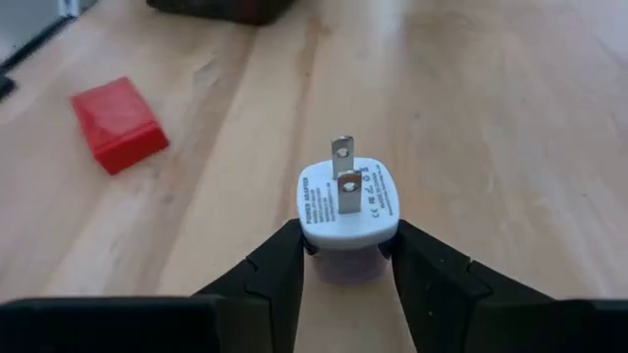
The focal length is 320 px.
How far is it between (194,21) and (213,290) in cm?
26.6

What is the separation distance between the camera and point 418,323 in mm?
82

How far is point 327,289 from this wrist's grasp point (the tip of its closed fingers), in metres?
0.022

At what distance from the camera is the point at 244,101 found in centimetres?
18.8

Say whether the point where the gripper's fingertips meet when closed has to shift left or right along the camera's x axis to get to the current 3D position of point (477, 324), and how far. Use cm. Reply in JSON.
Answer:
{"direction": "right", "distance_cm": 1.8}

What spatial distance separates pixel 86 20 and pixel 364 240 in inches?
13.23

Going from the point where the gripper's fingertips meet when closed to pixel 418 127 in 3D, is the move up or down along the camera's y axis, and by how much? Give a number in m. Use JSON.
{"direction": "up", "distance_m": 0.045}

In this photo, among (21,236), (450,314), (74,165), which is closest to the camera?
(450,314)

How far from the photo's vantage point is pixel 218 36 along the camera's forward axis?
0.796 feet

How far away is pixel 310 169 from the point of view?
10.4cm

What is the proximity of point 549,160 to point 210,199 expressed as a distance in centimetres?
15.2

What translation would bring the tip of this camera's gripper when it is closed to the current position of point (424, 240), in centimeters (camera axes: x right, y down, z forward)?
(1.8, -0.2, -2.3)

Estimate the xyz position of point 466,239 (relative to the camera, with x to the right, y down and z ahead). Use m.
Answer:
(0.057, 0.022, 0.121)

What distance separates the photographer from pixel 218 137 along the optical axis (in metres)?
0.170

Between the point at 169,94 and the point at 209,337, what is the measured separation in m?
0.194

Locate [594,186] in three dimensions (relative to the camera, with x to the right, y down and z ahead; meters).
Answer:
(0.114, 0.003, 0.131)

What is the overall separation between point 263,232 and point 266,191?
0.021 metres

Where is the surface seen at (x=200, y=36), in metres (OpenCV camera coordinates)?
(-0.089, -0.110, 0.245)

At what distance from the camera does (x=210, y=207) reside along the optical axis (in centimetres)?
14.1

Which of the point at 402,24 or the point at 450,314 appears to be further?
the point at 402,24

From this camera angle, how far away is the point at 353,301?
0.361 feet

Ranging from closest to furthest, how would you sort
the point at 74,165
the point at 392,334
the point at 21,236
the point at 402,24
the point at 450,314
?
the point at 450,314 → the point at 392,334 → the point at 21,236 → the point at 74,165 → the point at 402,24

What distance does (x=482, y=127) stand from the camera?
158 millimetres

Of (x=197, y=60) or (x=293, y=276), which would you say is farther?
(x=197, y=60)

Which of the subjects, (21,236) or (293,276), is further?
(21,236)

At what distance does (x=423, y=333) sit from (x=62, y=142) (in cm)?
20.4

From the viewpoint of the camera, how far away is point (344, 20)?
0.242 meters
